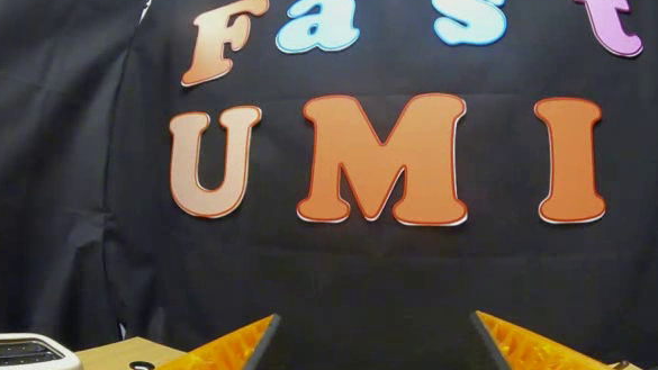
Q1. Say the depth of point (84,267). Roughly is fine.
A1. 0.94 metres

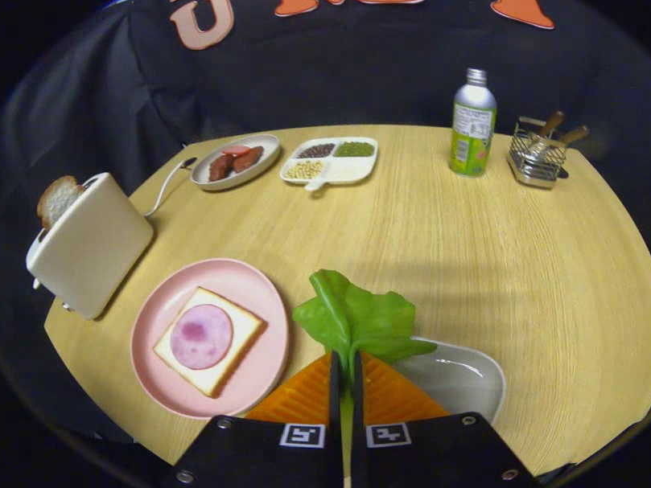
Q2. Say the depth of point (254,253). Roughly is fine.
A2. 0.33 metres

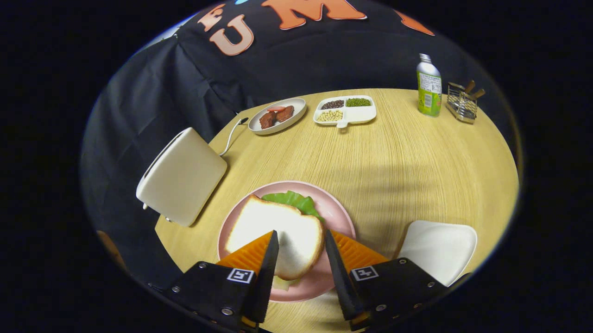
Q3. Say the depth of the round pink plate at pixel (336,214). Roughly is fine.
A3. 0.18 metres

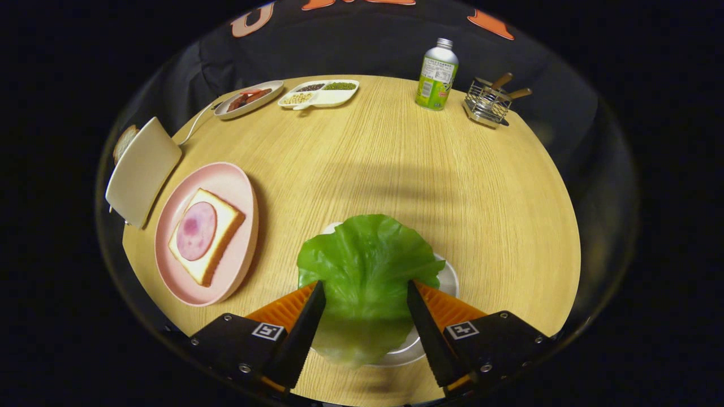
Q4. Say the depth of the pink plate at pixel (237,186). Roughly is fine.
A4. 0.19 metres

